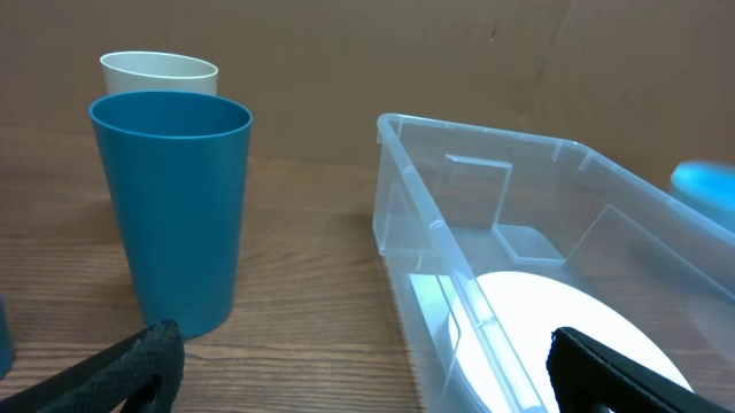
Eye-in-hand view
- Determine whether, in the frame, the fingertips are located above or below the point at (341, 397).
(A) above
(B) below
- (A)
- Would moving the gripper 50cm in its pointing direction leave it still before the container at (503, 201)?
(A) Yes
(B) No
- (B)
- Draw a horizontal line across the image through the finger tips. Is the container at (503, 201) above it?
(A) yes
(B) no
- (A)
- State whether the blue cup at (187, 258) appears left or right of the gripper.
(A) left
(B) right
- (A)
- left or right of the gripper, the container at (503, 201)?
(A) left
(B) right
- (B)
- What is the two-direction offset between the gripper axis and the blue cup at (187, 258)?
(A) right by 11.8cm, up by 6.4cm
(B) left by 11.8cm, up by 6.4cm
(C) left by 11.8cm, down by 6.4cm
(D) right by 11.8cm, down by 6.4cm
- (C)
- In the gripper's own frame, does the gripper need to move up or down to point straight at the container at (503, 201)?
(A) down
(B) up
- (A)
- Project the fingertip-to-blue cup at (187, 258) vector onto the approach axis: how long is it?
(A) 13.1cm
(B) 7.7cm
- (A)
